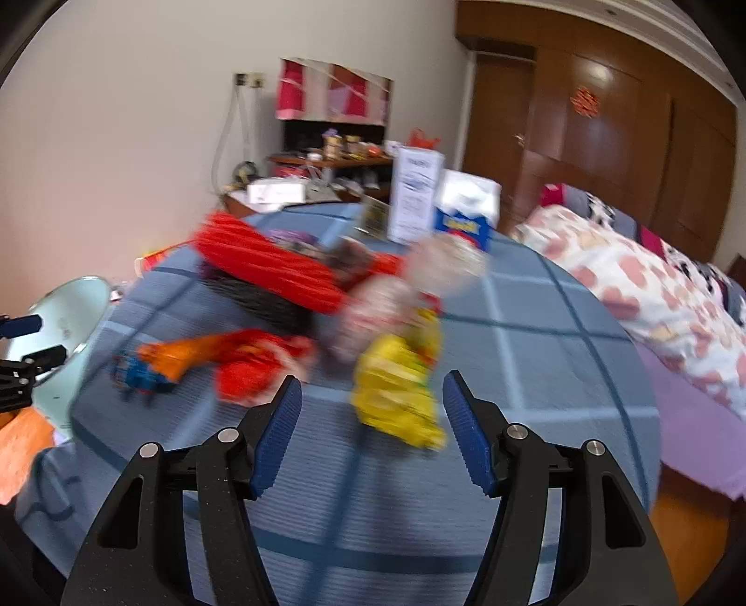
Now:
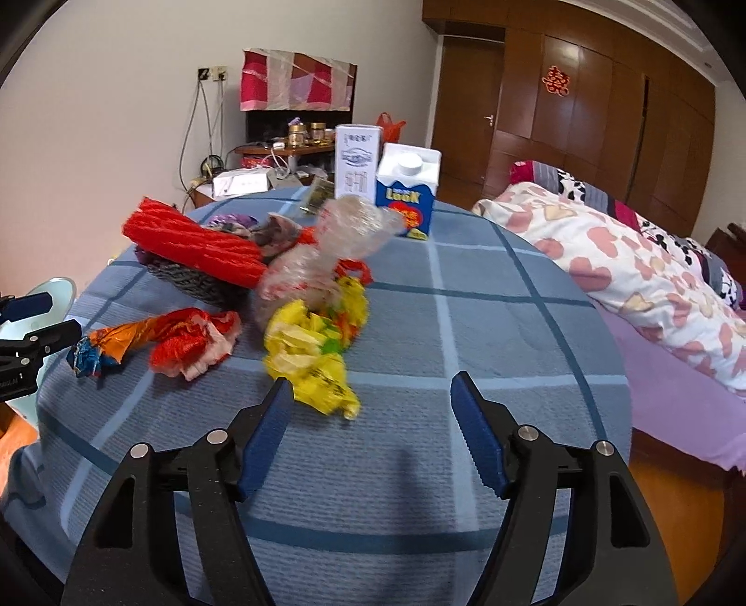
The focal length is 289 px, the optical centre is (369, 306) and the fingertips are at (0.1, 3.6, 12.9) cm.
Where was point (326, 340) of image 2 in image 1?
[418, 375]
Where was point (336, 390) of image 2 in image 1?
[427, 424]
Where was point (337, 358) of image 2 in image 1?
[426, 393]
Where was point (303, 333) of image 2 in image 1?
[399, 369]
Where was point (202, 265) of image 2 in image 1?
[280, 288]
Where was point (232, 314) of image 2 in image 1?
[308, 341]
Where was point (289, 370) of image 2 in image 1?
[383, 405]
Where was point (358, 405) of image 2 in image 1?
[446, 438]
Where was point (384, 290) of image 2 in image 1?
[450, 321]
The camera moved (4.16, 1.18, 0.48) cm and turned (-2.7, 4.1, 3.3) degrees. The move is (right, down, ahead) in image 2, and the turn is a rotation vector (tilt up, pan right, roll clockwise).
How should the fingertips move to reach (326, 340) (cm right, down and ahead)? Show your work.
Same point in image 1: (418, 375)
Lens distortion: small
With the camera's turn undone = (418, 375) rotated by (2.7, -4.1, -3.3) degrees = (400, 358)
Parallax in x = 400 - 326 = 74 px
Pixels from centre = 400 - 369 = 31 px
Depth = (focal length * move right - pixels from centre * move ahead) / parallax = (289 * 4.16 - 31 * 0.48) / 74 = (1202.24 - 14.88) / 74 = 1187.36 / 74 = 16.0 cm
Right of the camera = (x - centre x) * depth / focal length = (326 - 369) * 16.0 / 289 = -2.4 cm
Down from the camera = (y - centre y) * depth / focal length = (340 - 306) * 16.0 / 289 = 1.9 cm
From the fingertips = (right, down, depth) - fingertips = (-2.4, 1.9, 16.0) - (0.1, 3.6, 12.9) = (-2.5, -1.7, 3.1) cm
Between the fingers? no
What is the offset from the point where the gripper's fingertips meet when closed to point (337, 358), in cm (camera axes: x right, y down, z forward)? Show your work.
Same point in image 1: (426, 393)
Lens distortion: small
With the camera's turn undone = (426, 393) rotated by (2.7, -4.1, -3.3) degrees = (409, 375)
Parallax in x = 409 - 337 = 72 px
Pixels from centre = 409 - 369 = 40 px
Depth = (focal length * move right - pixels from centre * move ahead) / parallax = (289 * 4.16 - 40 * 0.48) / 72 = (1202.24 - 19.2) / 72 = 1183.04 / 72 = 16.4 cm
Right of the camera = (x - centre x) * depth / focal length = (337 - 369) * 16.4 / 289 = -1.8 cm
Down from the camera = (y - centre y) * depth / focal length = (358 - 306) * 16.4 / 289 = 3.0 cm
From the fingertips = (right, down, depth) - fingertips = (-1.8, 3.0, 16.4) - (0.1, 3.6, 12.9) = (-1.9, -0.6, 3.5) cm
Between the fingers? no
